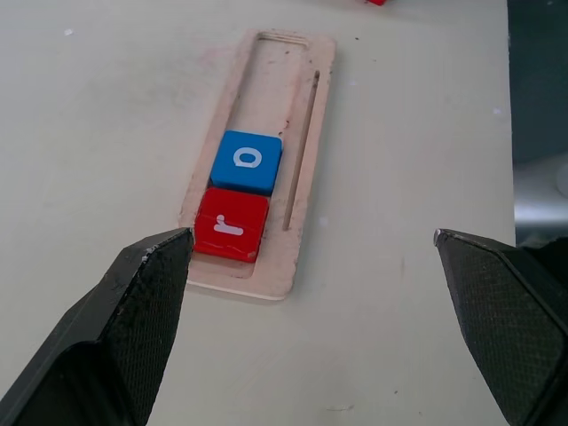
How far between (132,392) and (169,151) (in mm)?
148

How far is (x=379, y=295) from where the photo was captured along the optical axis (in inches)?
6.35

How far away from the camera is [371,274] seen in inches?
6.52

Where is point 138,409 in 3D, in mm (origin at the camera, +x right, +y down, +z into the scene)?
(-28, 38, 66)

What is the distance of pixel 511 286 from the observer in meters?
0.069

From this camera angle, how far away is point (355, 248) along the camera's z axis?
171 mm

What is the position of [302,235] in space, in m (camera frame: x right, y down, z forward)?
(0.009, 0.011, 0.172)

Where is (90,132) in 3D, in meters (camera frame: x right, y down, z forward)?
(-0.108, -0.046, 0.196)

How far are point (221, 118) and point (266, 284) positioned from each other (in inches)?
3.87

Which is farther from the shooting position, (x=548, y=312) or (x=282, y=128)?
(x=282, y=128)

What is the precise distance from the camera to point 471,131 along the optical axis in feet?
0.668

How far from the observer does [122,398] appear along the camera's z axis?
2.45 inches

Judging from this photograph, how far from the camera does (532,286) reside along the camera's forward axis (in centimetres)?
6.5

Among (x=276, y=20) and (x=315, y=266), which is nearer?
(x=315, y=266)

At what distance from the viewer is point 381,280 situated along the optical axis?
164 millimetres

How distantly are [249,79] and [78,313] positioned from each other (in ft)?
0.596

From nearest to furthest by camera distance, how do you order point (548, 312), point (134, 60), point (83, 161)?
1. point (548, 312)
2. point (83, 161)
3. point (134, 60)

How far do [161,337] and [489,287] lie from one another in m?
0.073

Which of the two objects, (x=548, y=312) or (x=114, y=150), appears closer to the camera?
(x=548, y=312)

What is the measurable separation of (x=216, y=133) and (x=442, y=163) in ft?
0.412

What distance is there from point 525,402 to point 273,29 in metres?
0.235

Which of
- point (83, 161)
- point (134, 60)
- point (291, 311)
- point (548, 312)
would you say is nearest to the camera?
point (548, 312)

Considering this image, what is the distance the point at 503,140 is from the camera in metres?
0.202
